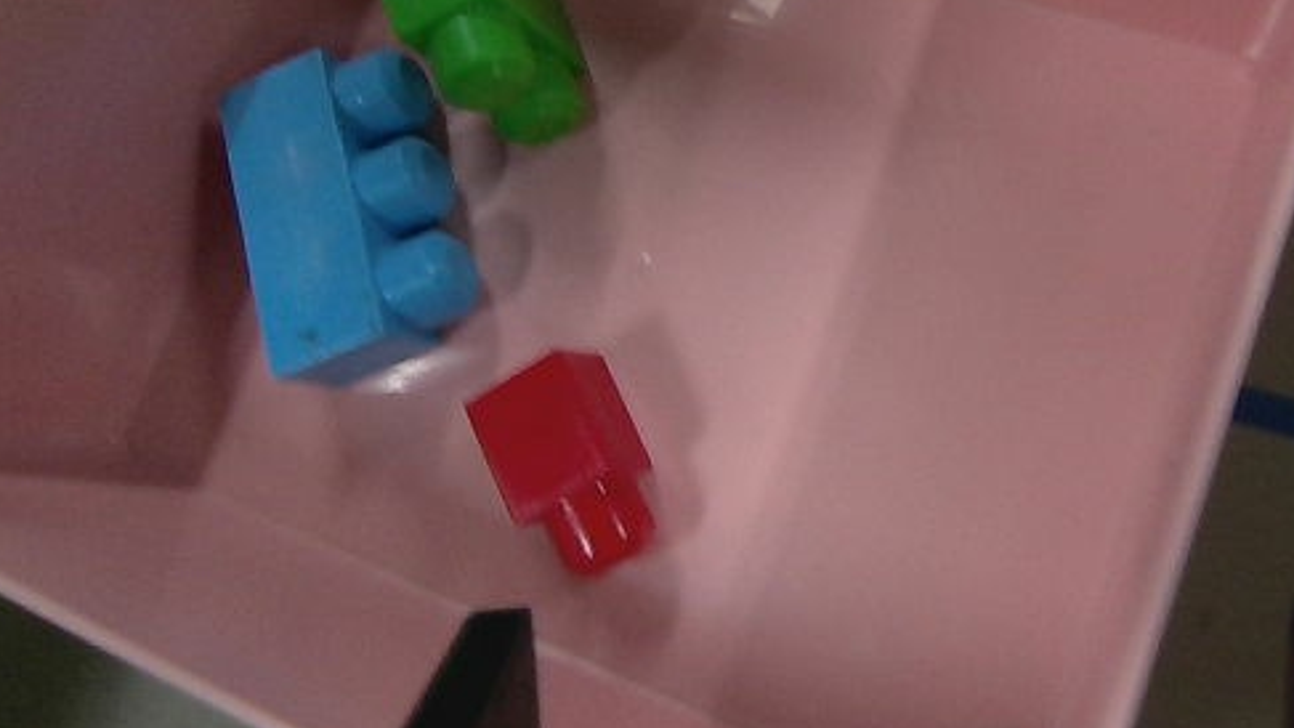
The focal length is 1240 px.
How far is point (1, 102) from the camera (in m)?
0.330
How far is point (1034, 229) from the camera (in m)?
0.345
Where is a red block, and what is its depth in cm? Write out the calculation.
Location: (556, 434)
Edge pixels: (523, 370), (618, 560)
Size in pixels = √((618 - 523)² + (560 - 370)²) = 212 px
True size ≈ 5.6 cm
Distance = focal length × true size / size in pixels = 1240 × 5.6 / 212 = 32.8 cm
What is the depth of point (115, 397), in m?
0.391
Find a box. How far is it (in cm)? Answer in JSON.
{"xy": [910, 227], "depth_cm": 35.4}
